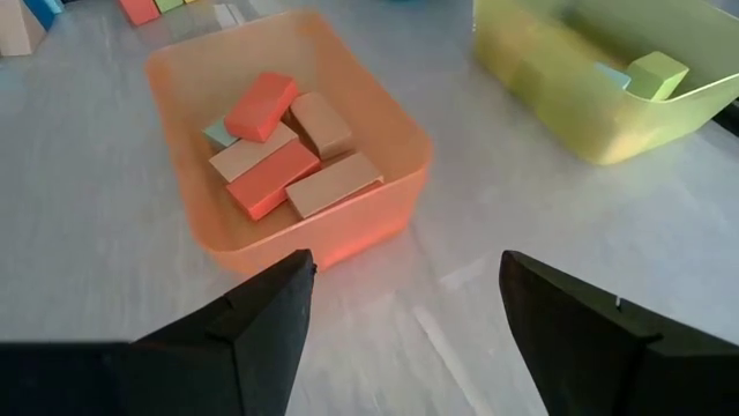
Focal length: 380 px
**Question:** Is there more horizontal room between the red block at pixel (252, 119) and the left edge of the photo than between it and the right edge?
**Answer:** No

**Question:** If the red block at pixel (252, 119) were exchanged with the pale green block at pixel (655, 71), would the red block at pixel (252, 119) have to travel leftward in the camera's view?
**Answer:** No

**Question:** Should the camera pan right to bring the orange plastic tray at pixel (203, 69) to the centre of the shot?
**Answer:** No

